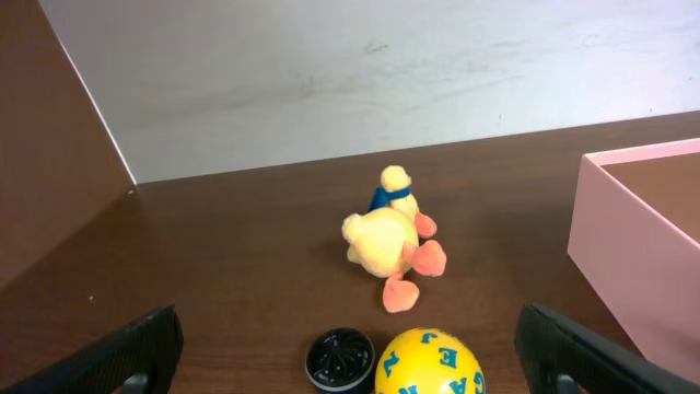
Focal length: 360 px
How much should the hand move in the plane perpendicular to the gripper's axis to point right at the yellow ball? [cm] Slide 4.7 cm to the right and 10.8 cm down.
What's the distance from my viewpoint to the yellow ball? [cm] 20.9 cm from the camera.
